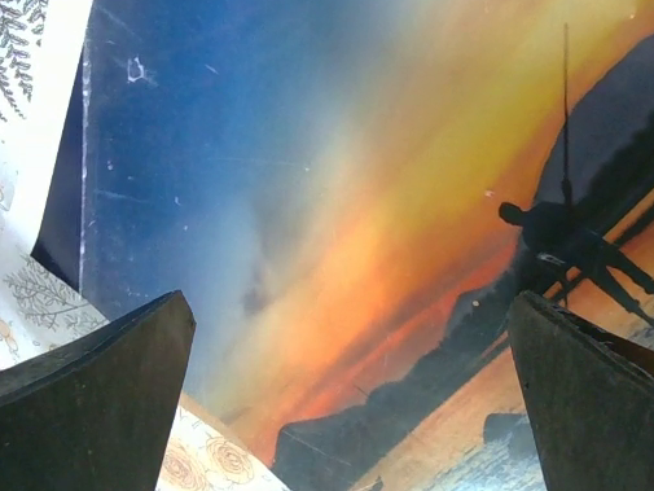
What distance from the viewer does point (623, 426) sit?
8.5 centimetres

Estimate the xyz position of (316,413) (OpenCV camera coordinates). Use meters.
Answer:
(-0.004, 0.062, 0.208)

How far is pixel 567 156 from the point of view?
0.129m

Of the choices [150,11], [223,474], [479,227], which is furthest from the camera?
[223,474]

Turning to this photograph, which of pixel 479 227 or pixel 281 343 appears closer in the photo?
pixel 479 227

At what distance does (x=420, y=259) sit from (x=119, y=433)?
9.0cm

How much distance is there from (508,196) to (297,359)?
99mm

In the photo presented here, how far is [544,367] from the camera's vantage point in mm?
121

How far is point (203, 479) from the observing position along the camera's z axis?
27.4cm

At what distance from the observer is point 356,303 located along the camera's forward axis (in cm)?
17.8

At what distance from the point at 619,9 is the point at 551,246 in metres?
0.057

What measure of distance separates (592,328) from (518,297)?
33mm

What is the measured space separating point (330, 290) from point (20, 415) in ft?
0.373

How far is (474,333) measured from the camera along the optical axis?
16.1 centimetres

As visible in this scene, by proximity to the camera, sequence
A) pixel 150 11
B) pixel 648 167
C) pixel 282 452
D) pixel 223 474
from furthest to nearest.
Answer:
pixel 223 474, pixel 282 452, pixel 150 11, pixel 648 167

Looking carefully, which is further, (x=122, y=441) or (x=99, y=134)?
(x=99, y=134)

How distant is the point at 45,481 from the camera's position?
8.2 cm

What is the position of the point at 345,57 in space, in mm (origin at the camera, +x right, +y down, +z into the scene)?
(5, -50, 147)

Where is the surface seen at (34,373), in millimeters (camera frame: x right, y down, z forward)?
(-47, 21, 92)

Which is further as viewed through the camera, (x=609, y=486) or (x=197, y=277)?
(x=197, y=277)

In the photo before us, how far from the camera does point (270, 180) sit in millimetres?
176

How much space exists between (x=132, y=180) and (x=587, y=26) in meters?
0.157

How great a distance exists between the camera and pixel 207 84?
173 mm
